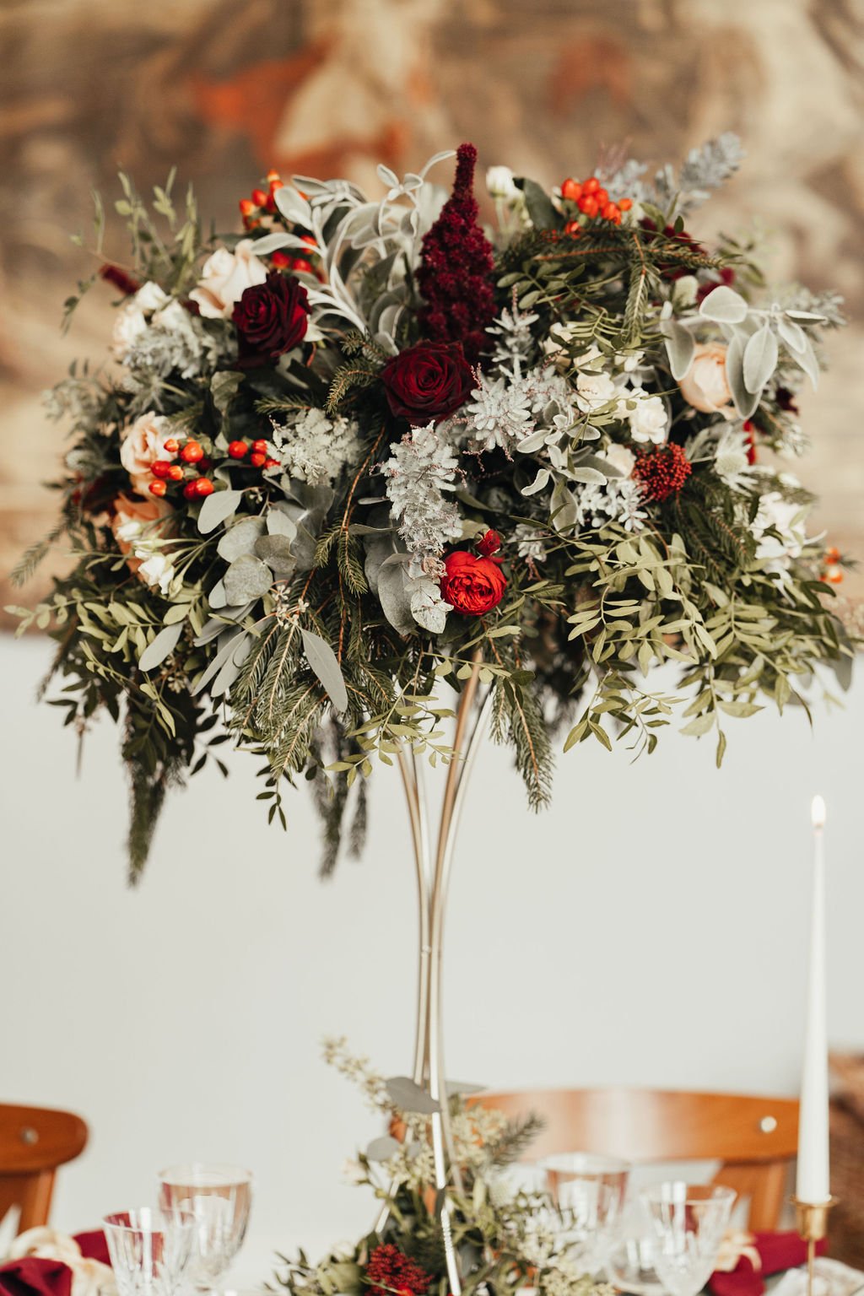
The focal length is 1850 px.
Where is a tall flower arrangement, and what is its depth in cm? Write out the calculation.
Pixel: (438, 480)
Endpoints: (24, 564), (813, 382)
Size in the image = √((813 − 24)² + (564 − 382)²) = 810 px
True size ≈ 63.0 cm
Depth = focal length × true size ÷ size in the image = 1850 × 63.0 ÷ 810 = 143.9 cm
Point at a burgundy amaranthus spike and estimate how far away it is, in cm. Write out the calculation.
Pixel: (459, 268)
Endpoints: (461, 144), (467, 357)
Size in the image = √((467 − 461)² + (357 − 144)²) = 213 px
True size ≈ 16.2 cm
Depth = focal length × true size ÷ size in the image = 1850 × 16.2 ÷ 213 = 140.7 cm
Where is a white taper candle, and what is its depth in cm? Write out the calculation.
Pixel: (815, 1044)
Endpoints: (811, 1204), (819, 800)
Size in the image = √((819 − 811)² + (1204 − 800)²) = 404 px
True size ≈ 29.4 cm
Depth = focal length × true size ÷ size in the image = 1850 × 29.4 ÷ 404 = 134.6 cm
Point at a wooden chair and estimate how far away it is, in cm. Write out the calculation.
Pixel: (672, 1133)
Endpoints: (473, 1099), (794, 1156)
Size in the image = √((794 − 473)² + (1156 − 1099)²) = 326 px
True size ≈ 38.7 cm
Depth = focal length × true size ÷ size in the image = 1850 × 38.7 ÷ 326 = 219.6 cm
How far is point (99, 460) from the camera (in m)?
1.56
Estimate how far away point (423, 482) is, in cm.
134.4
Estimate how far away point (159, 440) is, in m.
1.43
